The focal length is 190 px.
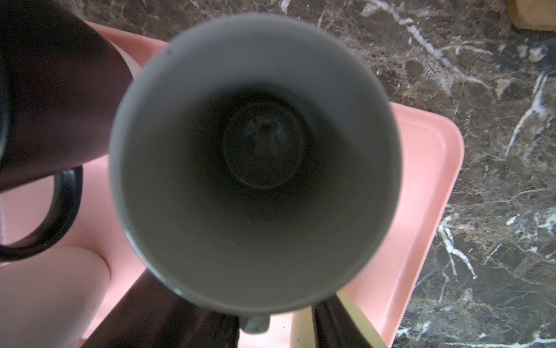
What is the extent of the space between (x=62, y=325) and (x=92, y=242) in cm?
6.1

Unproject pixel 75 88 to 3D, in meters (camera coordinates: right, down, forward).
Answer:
(-0.081, -0.031, 0.078)

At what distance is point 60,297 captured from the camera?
13.2cm

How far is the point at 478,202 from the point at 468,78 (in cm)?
11.3

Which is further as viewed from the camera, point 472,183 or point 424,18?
point 472,183

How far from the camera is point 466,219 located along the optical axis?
0.650 feet

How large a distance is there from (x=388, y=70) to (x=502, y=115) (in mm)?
119

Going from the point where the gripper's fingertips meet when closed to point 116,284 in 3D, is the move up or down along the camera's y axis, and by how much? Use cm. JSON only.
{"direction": "down", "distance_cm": 4.7}

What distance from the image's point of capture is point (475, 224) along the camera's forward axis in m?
0.200

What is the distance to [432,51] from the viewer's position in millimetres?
161

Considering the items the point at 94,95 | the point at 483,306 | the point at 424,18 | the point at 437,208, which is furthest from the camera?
the point at 483,306

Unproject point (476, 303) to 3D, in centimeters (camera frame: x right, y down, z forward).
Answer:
(22.7, 13.9, 22.2)

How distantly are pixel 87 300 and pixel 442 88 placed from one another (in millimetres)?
330

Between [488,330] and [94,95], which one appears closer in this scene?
[94,95]

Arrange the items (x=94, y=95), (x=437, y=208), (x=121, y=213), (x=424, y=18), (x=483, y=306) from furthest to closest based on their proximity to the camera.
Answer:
1. (x=483, y=306)
2. (x=437, y=208)
3. (x=424, y=18)
4. (x=94, y=95)
5. (x=121, y=213)

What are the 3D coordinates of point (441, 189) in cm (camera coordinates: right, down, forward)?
(14.9, 1.4, 17.8)

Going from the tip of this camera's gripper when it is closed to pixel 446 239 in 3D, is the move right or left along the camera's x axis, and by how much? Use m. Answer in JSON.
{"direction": "right", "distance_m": 0.175}

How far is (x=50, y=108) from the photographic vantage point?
0.068 m

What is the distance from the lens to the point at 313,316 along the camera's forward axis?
3.38 inches

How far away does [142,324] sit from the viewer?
0.104 meters

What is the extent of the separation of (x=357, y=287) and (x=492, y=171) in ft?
0.556

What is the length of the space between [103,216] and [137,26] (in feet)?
0.474

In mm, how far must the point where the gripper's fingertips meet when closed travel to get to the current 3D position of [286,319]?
145

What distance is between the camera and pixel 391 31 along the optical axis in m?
0.155

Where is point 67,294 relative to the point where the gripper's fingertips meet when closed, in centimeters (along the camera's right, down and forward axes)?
(-14.7, 2.9, 4.2)

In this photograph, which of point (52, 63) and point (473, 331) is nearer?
point (52, 63)

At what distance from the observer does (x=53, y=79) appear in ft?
0.225
